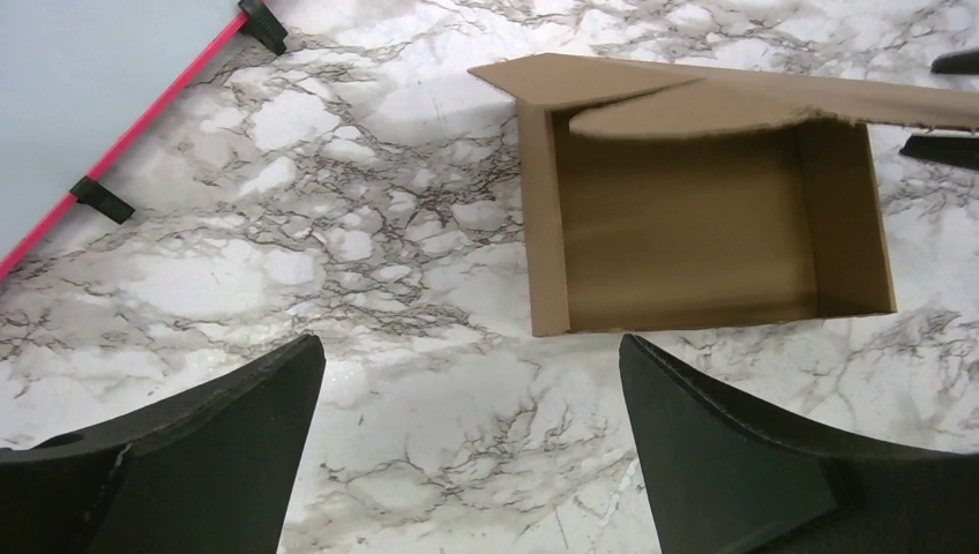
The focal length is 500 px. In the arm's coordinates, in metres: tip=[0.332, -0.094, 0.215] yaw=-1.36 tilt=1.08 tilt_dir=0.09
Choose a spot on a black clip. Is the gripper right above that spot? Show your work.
Black clip: pixel (92, 195)
Going straight down, the gripper lands at: (419, 366)
Error right in the image ≈ -0.191 m
Error up in the image ≈ 0.096 m
Image right, in the arm's axes = (cos(yaw), sin(yaw)) = (cos(-1.36), sin(-1.36)) = (0.209, -0.978)
Image up, in the arm's axes = (-sin(yaw), cos(yaw)) = (0.978, 0.209)
Move = error right × image right + error up × image up = -0.191 × (0.209, -0.978) + 0.096 × (0.978, 0.209) = (0.054, 0.207) m
New position = tip + move = (0.332, -0.094) + (0.054, 0.207) = (0.386, 0.113) m
Distance to move = √(0.054² + 0.207²) = 0.214 m
Lined up (within 0.02 m)? 0.214 ≥ 0.02, so no
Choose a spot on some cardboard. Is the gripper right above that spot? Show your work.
Cardboard: pixel (702, 204)
Going straight down, the gripper lands at: (419, 366)
Error right in the image ≈ 0.226 m
Error up in the image ≈ 0.130 m
Image right, in the arm's axes = (cos(yaw), sin(yaw)) = (cos(-1.36), sin(-1.36)) = (0.209, -0.978)
Image up, in the arm's axes = (-sin(yaw), cos(yaw)) = (0.978, 0.209)
Move = error right × image right + error up × image up = 0.226 × (0.209, -0.978) + 0.130 × (0.978, 0.209) = (0.174, -0.194) m
New position = tip + move = (0.332, -0.094) + (0.174, -0.194) = (0.506, -0.288) m
Distance to move = √(0.174² + (-0.194)²) = 0.261 m
Lined up (within 0.02 m)? 0.261 ≥ 0.02, so no
